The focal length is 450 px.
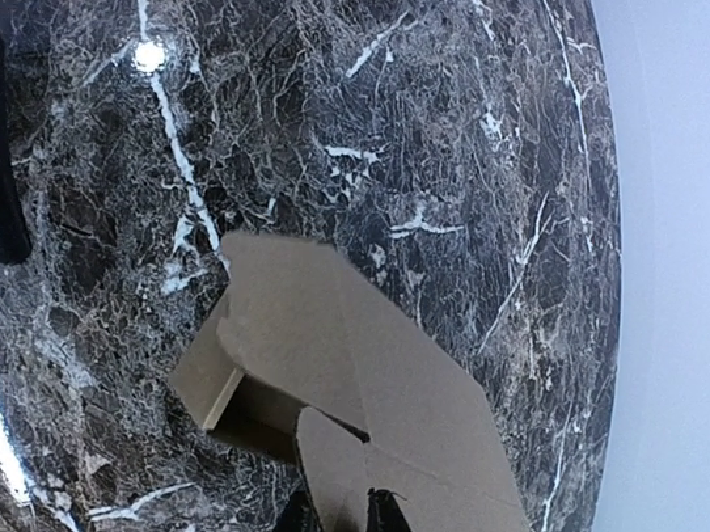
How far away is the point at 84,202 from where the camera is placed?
0.206m

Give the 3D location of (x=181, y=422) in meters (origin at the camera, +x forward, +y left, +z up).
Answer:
(0.239, 0.102, -0.092)

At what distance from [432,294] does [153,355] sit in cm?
20.0

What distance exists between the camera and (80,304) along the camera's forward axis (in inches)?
8.15

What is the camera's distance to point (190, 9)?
0.225 m

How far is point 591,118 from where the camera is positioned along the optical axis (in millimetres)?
448

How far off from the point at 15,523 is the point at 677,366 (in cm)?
68.7

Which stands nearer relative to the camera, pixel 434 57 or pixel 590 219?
pixel 434 57

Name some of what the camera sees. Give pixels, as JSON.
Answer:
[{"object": "box", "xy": [366, 372]}]

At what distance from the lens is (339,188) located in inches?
11.24

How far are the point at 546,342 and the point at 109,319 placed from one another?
15.15 inches

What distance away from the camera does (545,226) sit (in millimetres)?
403

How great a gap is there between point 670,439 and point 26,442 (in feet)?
2.276

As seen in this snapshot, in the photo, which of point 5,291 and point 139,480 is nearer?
point 5,291

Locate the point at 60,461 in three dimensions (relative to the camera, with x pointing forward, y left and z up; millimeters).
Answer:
(200, 167, -111)

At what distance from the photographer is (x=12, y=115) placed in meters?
0.180

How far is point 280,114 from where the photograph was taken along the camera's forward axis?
26.1 centimetres

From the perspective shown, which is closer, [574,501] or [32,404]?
[32,404]
